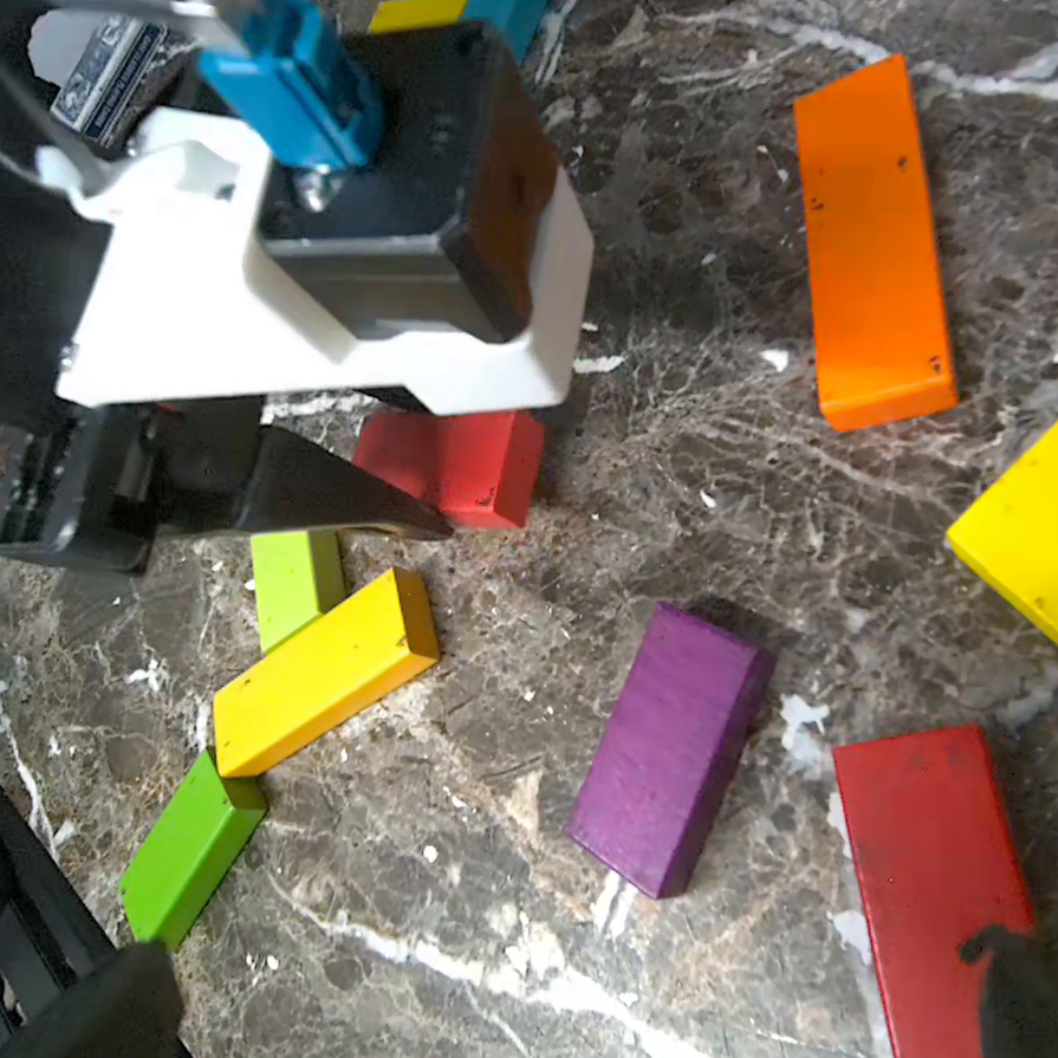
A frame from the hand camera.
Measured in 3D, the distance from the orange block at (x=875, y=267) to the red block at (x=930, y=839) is 5 inches.
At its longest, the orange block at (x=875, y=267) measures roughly 4 inches.
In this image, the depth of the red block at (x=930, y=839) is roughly 6 inches.
